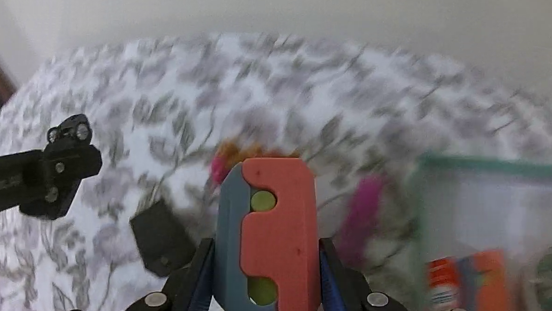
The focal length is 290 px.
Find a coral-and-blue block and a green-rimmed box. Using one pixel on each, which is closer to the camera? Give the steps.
Coral-and-blue block: at (272, 238), depth ~ 10.8 cm
Green-rimmed box: at (500, 163), depth ~ 18.4 cm
Compare the depths: 10.8 < 18.4
Answer: coral-and-blue block
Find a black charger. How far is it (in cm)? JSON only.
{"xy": [160, 238], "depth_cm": 20.0}
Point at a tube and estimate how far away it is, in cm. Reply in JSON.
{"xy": [442, 285], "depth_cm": 15.0}
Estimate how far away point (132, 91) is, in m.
0.373
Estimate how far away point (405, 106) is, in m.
0.269
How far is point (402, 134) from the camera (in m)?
0.248
